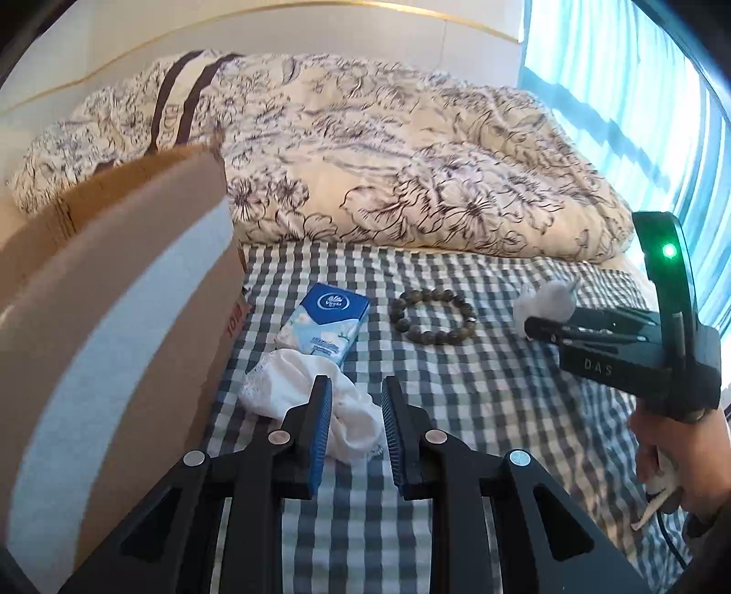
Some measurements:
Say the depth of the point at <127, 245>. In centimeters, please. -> 7.9
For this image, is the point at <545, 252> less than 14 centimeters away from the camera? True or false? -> false
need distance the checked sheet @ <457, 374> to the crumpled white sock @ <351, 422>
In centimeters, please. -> 10.2
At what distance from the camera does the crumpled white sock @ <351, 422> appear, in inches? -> 6.0
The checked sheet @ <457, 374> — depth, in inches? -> 8.3
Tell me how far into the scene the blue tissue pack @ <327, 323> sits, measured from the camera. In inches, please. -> 8.6
